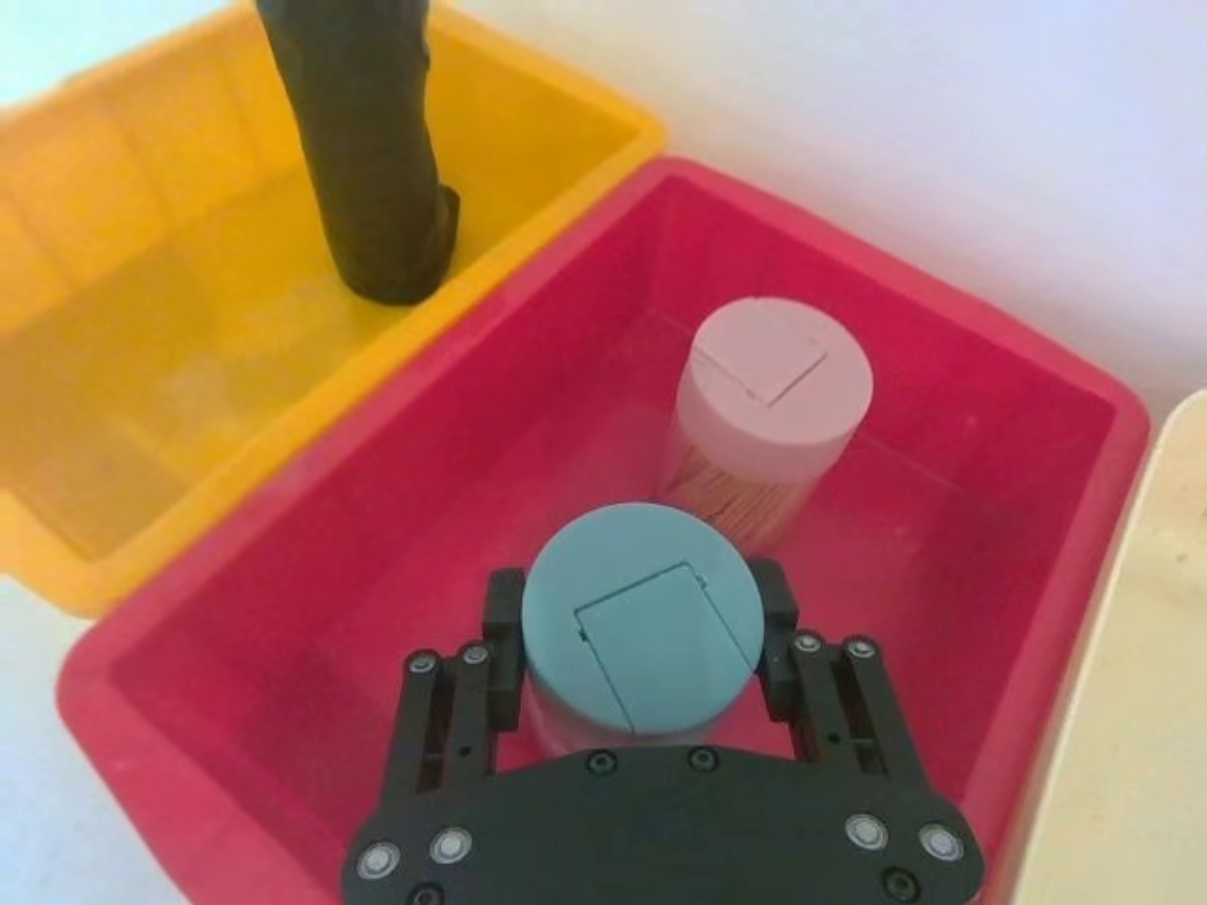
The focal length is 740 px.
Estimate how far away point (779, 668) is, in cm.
14.8
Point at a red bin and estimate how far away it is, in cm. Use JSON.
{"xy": [981, 491], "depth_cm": 26.1}
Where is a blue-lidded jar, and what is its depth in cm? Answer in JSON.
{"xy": [642, 632], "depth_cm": 14.9}
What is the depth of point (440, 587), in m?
0.240
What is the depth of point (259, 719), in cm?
21.6
